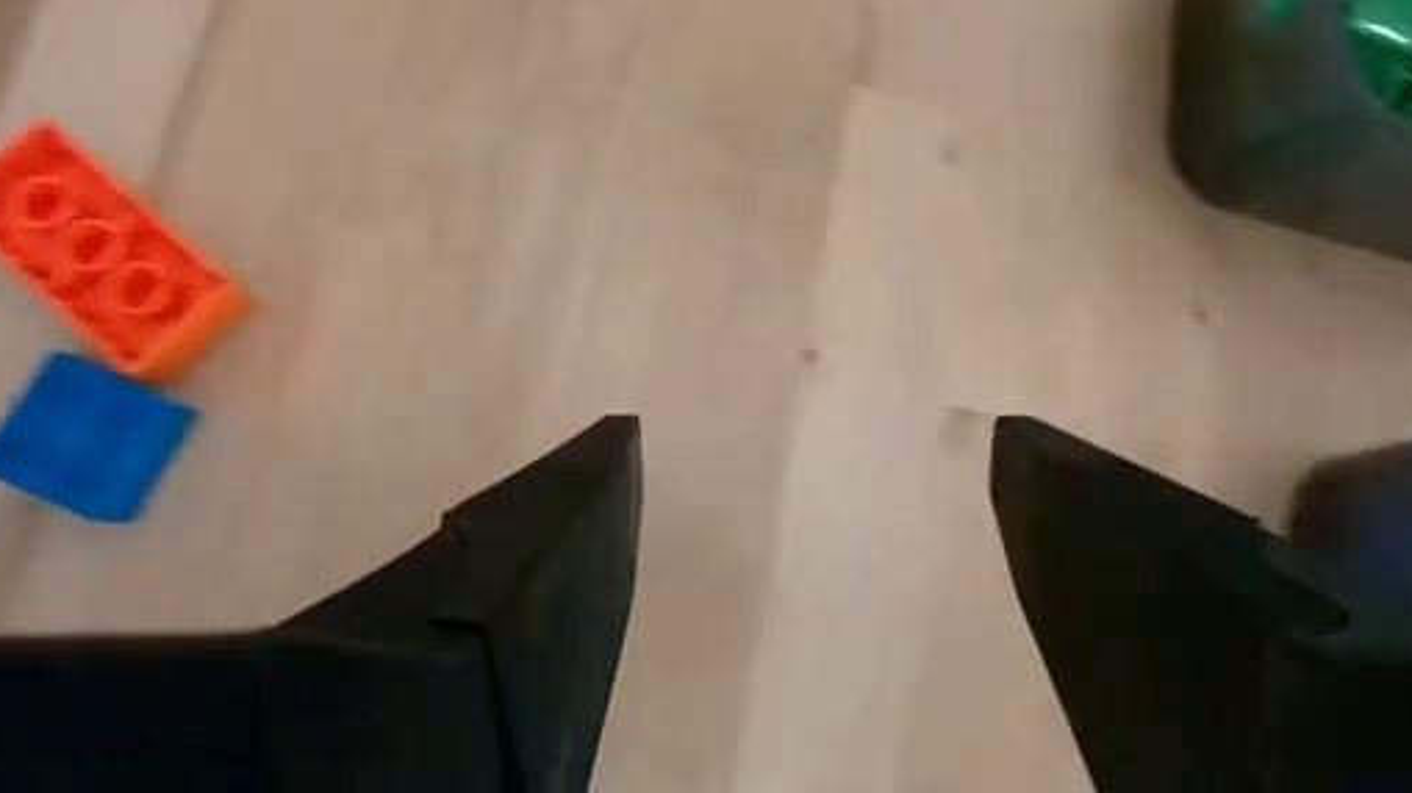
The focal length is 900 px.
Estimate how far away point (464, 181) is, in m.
0.265
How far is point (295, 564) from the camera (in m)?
0.233
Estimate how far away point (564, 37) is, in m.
0.281
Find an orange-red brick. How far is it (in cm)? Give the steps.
Pixel: (90, 250)
Edges: (50, 302), (142, 202)
Apparent size = sqrt((142 - 50)^2 + (302 - 202)^2) = 136 px
Actual size: about 3.2 cm
Depth = focal length * actual size / apparent size = 900 * 3.2 / 136 = 21.2 cm
